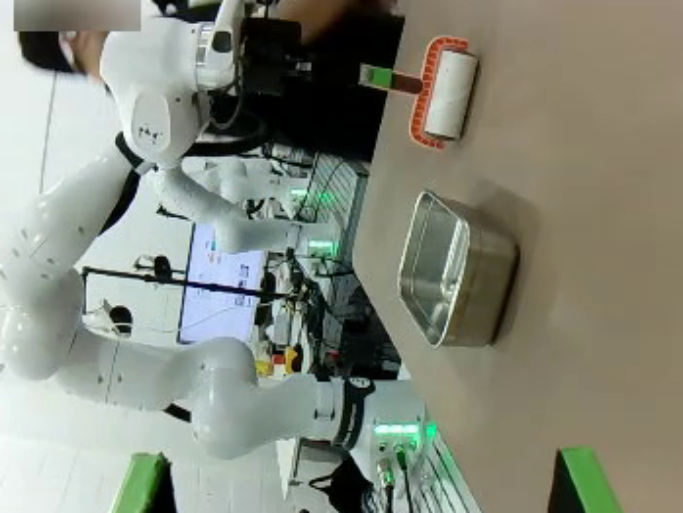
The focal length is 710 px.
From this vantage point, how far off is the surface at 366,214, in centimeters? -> 126.2 centimeters
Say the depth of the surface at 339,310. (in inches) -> 92.1 inches
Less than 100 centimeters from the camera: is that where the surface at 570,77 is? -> yes
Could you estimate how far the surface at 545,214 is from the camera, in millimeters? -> 607 millimeters
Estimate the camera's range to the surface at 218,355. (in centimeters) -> 114.3 centimeters
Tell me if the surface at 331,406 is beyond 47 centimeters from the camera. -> yes
